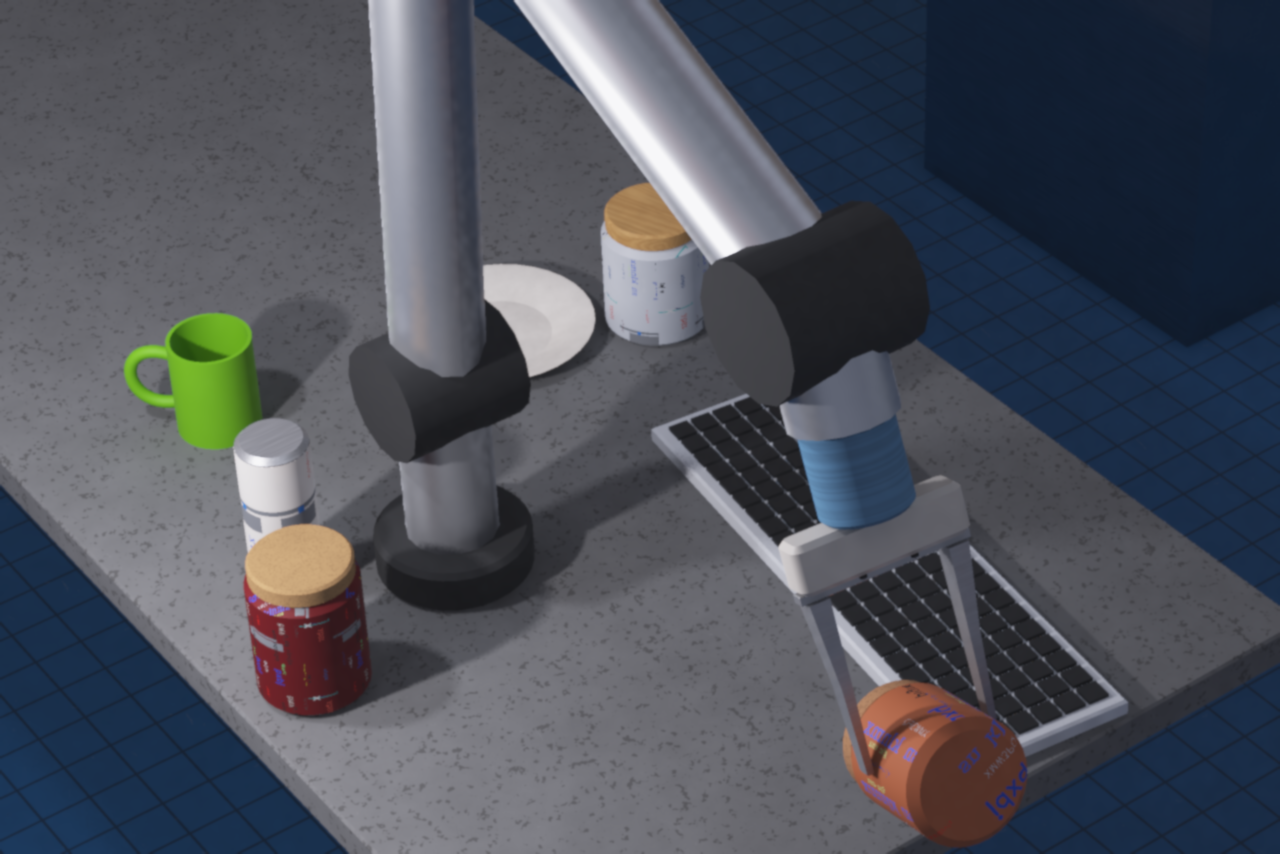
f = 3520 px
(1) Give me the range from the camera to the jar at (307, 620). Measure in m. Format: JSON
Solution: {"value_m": 2.37}
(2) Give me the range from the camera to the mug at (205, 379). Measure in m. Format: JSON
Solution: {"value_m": 2.63}
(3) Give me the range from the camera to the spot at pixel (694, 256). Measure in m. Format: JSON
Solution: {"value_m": 2.71}
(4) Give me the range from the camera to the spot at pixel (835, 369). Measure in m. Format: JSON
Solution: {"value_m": 1.95}
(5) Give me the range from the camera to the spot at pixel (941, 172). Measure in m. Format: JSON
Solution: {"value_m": 4.38}
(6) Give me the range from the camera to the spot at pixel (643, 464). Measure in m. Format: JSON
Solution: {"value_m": 2.64}
